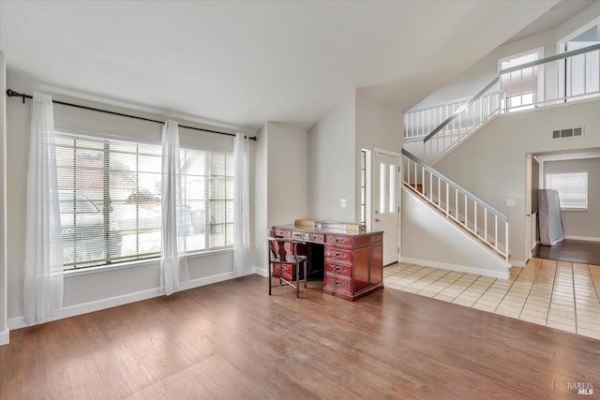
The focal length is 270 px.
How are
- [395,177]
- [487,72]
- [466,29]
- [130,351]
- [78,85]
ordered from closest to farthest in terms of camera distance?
[130,351], [78,85], [466,29], [395,177], [487,72]

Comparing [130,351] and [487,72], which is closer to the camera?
[130,351]

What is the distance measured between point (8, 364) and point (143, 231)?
1.82 metres

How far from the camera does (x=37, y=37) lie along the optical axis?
248 cm

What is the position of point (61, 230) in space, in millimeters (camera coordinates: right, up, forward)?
(-2701, -350, 3074)

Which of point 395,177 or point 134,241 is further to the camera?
point 395,177

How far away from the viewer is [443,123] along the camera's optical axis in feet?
21.3

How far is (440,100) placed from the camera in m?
8.29

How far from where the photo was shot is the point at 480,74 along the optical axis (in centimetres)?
753

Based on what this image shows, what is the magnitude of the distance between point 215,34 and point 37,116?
2120 millimetres

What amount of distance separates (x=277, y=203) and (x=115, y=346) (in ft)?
9.63

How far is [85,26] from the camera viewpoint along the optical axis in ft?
8.10

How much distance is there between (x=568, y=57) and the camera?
5.21 metres

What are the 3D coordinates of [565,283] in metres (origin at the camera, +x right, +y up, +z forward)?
(4.10, -1.29, 4.19)

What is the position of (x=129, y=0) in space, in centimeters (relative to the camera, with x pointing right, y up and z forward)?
(-144, 169, 230)

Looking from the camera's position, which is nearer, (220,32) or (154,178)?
(220,32)

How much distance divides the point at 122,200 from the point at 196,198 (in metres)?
1.00

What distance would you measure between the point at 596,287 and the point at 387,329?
3658 mm

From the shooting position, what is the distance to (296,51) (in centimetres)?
334

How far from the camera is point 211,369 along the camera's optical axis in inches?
86.3

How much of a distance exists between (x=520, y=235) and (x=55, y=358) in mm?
7156

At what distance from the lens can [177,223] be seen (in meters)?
3.95

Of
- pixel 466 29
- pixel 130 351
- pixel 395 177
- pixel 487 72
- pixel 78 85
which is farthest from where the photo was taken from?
pixel 487 72
